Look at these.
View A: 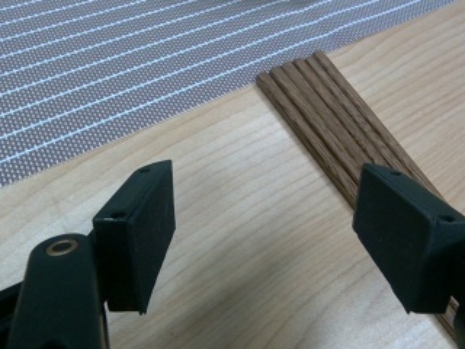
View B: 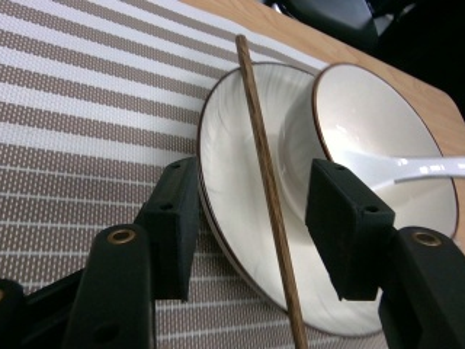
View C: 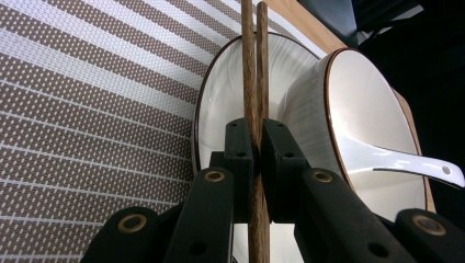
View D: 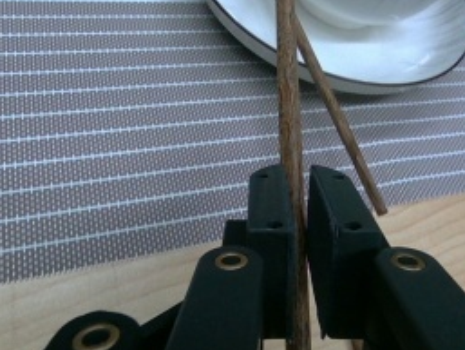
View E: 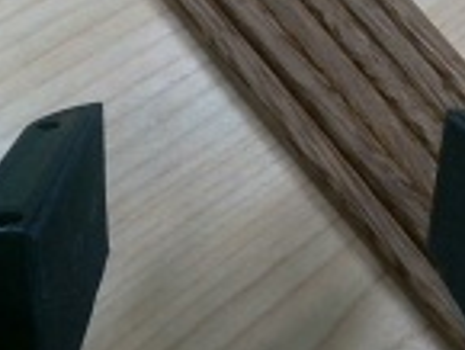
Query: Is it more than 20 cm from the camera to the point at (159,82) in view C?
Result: No
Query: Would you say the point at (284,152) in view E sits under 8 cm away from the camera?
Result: No
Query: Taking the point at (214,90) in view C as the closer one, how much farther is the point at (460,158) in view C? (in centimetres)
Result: Around 87.3 cm deeper.
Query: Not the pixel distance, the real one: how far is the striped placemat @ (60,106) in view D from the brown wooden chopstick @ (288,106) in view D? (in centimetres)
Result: About 12.7 cm apart.
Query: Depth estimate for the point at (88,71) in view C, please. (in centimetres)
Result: It's roughly 11.8 cm from the lens.
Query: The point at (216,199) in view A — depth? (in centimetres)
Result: That's 13.9 cm.
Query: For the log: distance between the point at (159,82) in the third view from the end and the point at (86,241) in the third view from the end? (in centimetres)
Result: Around 8.8 cm.
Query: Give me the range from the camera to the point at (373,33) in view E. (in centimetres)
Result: The point at (373,33) in view E sits about 14.1 cm away.
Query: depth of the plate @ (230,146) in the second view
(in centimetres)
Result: The depth is 20.3 cm.
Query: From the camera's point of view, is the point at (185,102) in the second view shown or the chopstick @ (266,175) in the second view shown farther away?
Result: The point at (185,102) in the second view shown, I'd say.
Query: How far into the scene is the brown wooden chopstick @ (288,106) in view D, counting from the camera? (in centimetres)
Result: 11.3 cm from the camera.
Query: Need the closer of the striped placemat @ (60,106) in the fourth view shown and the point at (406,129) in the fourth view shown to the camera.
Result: The striped placemat @ (60,106) in the fourth view shown is the nearer one.
